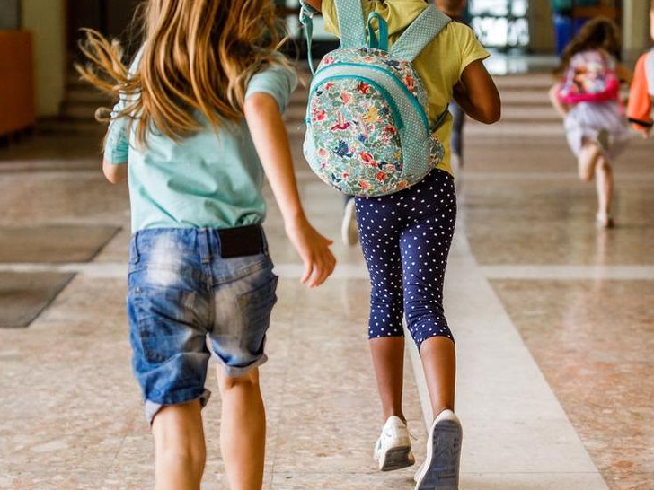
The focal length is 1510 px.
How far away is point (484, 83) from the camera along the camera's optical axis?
364cm

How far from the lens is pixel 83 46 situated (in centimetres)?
328

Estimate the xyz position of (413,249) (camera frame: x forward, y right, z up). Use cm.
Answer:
(369, 21, -1)

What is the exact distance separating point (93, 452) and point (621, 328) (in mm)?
2597

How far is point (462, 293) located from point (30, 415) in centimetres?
267

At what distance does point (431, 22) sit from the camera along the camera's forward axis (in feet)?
11.8

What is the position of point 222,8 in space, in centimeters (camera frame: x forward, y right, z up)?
(283, -19, 44)

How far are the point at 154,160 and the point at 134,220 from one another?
14 centimetres

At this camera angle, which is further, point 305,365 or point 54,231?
point 54,231

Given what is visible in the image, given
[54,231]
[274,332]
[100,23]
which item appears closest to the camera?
[274,332]

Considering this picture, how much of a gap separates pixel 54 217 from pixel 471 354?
4.67 m

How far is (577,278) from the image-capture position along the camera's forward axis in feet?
24.3

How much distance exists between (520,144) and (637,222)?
18.3ft

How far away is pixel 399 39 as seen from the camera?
357 centimetres

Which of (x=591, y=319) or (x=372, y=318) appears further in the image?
(x=591, y=319)

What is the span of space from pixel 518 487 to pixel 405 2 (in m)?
1.35

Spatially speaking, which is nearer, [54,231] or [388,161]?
[388,161]

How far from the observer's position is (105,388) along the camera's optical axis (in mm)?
5240

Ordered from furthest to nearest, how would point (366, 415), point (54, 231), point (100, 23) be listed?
point (100, 23) → point (54, 231) → point (366, 415)

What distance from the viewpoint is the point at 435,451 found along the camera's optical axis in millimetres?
3435

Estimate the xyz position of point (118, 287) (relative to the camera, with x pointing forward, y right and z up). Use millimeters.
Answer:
(7231, -992, -203)

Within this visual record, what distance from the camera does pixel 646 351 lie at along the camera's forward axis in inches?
227

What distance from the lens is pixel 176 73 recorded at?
2807 millimetres
